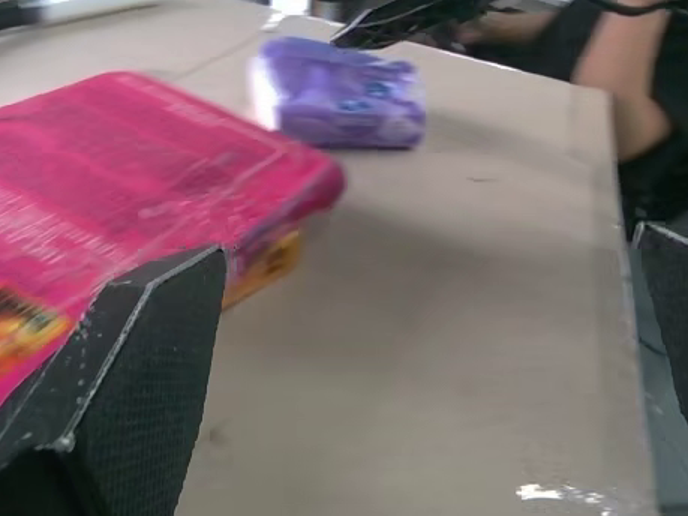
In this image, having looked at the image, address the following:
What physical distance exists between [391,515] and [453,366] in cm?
8.0

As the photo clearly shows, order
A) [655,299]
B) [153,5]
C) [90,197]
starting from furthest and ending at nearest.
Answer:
1. [153,5]
2. [90,197]
3. [655,299]

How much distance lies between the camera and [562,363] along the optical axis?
27.9 cm

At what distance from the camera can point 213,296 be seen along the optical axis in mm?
95

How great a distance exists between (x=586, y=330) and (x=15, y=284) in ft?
0.84

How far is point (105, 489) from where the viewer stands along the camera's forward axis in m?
0.06

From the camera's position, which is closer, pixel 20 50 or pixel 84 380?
pixel 84 380

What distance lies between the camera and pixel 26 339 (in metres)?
0.20

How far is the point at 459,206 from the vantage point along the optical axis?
381mm

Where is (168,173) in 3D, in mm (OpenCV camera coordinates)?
(-83, -41, 285)

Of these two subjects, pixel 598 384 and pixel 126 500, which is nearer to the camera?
pixel 126 500

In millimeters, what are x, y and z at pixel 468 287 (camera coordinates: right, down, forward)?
(67, 16, 316)

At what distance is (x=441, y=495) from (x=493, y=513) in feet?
0.06

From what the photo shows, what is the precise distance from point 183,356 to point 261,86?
1.152ft

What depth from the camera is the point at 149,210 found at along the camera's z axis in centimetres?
25.9

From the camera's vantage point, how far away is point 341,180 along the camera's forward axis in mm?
316

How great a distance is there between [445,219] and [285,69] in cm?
15.5

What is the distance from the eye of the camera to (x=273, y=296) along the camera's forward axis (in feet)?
0.96

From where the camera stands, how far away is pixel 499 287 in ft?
1.05

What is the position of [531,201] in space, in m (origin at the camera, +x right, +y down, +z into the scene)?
(0.128, -0.038, 0.397)

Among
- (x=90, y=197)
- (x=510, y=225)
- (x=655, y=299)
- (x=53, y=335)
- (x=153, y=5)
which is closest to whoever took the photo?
(x=655, y=299)

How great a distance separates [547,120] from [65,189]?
414mm
